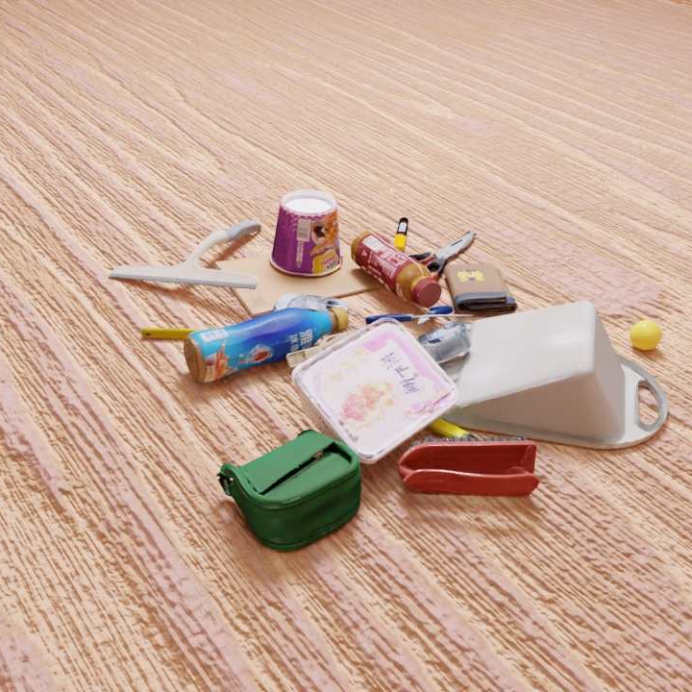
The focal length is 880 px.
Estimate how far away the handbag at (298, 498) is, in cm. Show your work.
Opposite edges: (241, 513), (360, 464)
Real span across the view ~ 13.3 cm
Span in the image = sqrt((360 - 241)**2 + (513 - 464)**2) = 129 px
Distance = focal length * real span / span in the image = 880 * 13.3 / 129 = 90.7 cm
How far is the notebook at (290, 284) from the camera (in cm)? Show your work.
Opposite edges: (237, 297), (370, 275)
Real span across the view ~ 20.0 cm
Span in the image = sqrt((370 - 237)**2 + (297 - 275)**2) = 135 px
Distance = focal length * real span / span in the image = 880 * 20.0 / 135 = 130.4 cm
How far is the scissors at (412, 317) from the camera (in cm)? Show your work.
Opposite edges: (365, 321), (472, 314)
Real span across the view ~ 14.3 cm
Span in the image = sqrt((472 - 365)**2 + (321 - 314)**2) = 107 px
Distance = focal length * real span / span in the image = 880 * 14.3 / 107 = 117.6 cm
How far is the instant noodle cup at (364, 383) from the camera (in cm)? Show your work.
Opposite edges: (323, 427), (428, 352)
Real span across the view ~ 14.8 cm
Span in the image = sqrt((428 - 323)**2 + (427 - 352)**2) = 129 px
Distance = focal length * real span / span in the image = 880 * 14.8 / 129 = 101.0 cm
